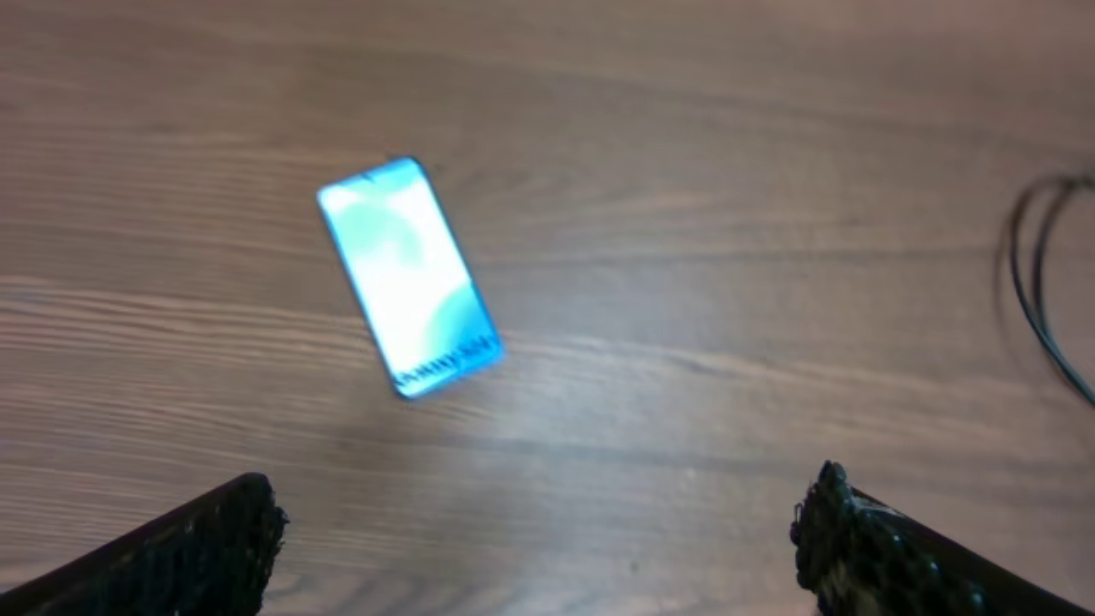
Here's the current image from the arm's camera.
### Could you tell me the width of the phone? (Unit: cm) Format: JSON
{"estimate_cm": 7.2}

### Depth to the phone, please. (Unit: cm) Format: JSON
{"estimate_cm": 36.7}

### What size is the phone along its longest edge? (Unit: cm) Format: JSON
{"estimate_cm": 15.7}

